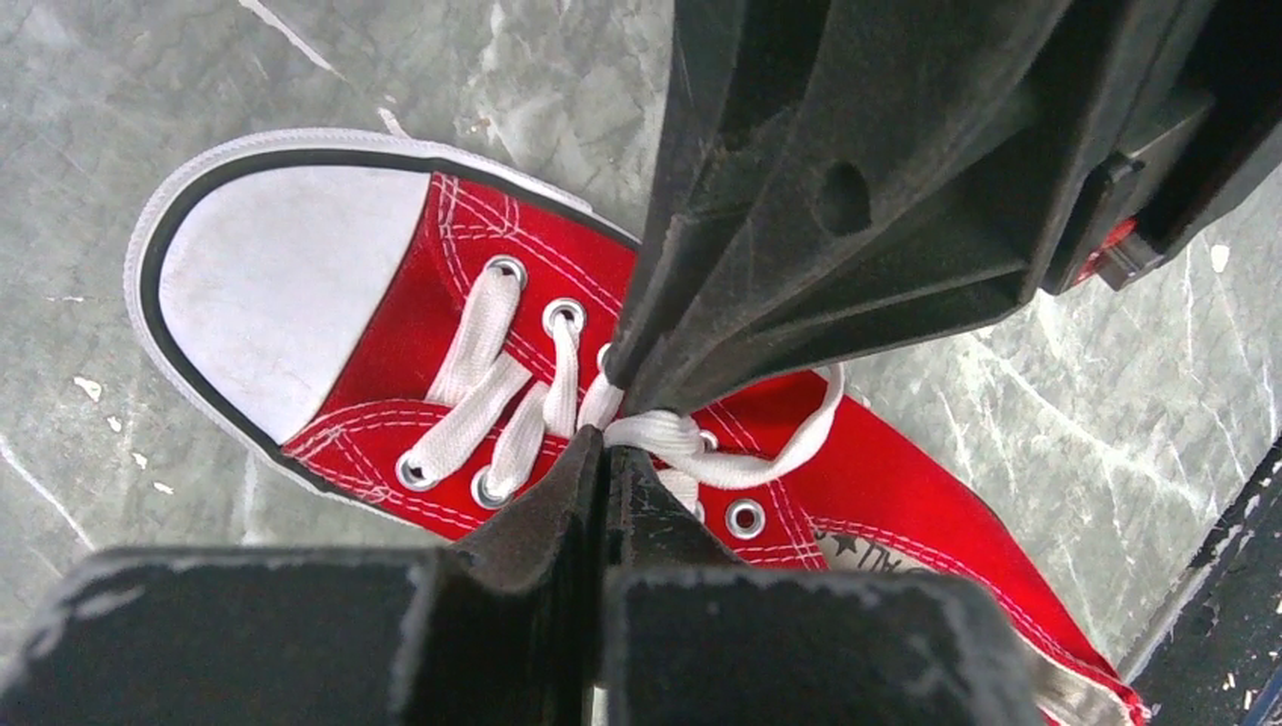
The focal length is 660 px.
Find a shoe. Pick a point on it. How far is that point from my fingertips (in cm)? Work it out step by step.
Where the fingertips would meet: pixel (612, 444), depth ≈ 14.9 cm
Shoe: pixel (375, 286), depth ≈ 13.5 cm
Forward = object depth - fingertip depth = 13.5 - 14.9 = -1.4 cm
Right of the fingertips ≈ -4.9 cm
Down from the fingertips ≈ -3.4 cm
Straight-line distance = √(forward² + right² + down²) = √((-1.4)² + (-4.9)² + (-3.4)²) = 6.1 cm
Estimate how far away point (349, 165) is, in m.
0.136
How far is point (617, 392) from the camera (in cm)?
14.8
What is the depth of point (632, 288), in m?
0.124
